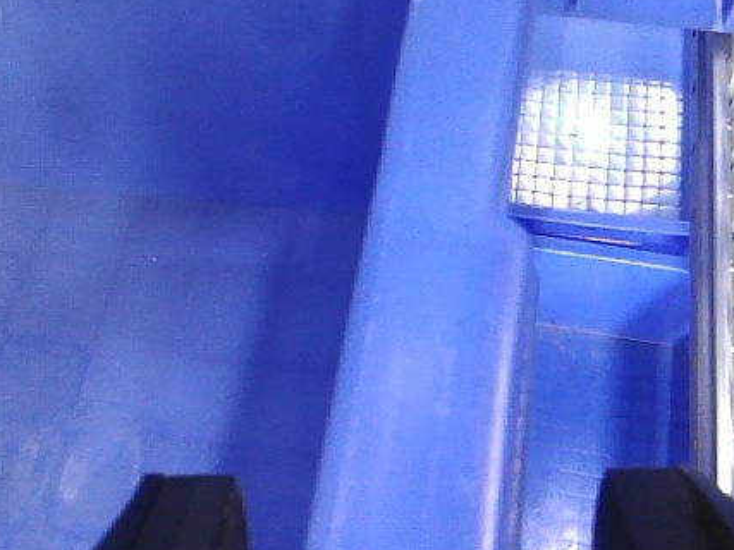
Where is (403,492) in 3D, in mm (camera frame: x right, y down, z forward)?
(5, 32, 123)

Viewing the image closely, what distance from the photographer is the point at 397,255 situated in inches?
5.64

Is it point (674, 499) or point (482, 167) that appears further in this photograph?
point (482, 167)

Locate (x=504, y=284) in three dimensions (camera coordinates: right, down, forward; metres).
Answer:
(0.023, 0.002, 0.139)

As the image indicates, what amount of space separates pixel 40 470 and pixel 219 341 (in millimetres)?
71

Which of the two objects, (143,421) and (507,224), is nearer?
(507,224)

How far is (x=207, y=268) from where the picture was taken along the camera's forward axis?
316mm

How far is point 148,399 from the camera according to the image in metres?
0.293

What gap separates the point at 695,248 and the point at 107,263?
24.4 cm

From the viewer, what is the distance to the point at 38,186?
334 mm

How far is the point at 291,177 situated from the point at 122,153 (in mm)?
60

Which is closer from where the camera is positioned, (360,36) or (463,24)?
(463,24)

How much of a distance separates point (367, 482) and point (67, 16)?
18.5 centimetres

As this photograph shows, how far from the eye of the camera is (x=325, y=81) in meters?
0.262

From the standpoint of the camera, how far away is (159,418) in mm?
289

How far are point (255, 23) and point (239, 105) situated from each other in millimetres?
39

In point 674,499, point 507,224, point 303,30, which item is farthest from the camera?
point 303,30

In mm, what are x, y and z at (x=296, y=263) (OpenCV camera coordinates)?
(-26, -4, 316)

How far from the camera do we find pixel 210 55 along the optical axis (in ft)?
0.846

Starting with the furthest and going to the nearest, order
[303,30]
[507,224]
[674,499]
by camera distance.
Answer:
[303,30], [507,224], [674,499]

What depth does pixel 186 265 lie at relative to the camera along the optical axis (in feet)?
1.038

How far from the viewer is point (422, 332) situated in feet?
0.443

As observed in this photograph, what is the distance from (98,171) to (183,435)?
0.105 m
